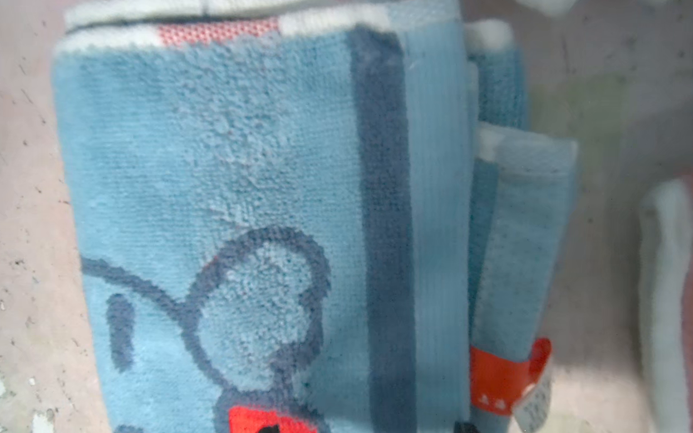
distance camera to point (292, 243) (inches) = 3.6
distance camera to point (647, 286) (inches) = 3.4
distance camera to point (76, 204) (inches) = 4.2
